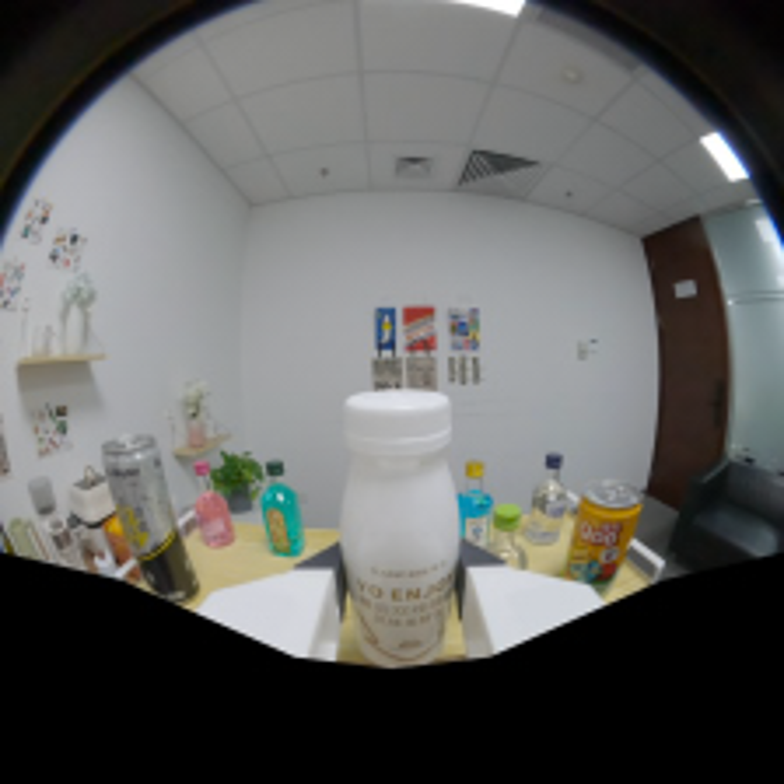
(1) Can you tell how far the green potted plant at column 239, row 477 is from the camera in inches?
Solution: Around 50.5 inches
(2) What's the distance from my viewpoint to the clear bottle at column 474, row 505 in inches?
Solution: Around 10.3 inches
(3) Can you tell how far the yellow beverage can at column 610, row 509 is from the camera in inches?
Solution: Around 6.2 inches
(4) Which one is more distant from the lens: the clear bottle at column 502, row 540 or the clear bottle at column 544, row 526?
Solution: The clear bottle at column 544, row 526
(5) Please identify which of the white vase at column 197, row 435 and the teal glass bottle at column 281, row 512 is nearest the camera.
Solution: The teal glass bottle
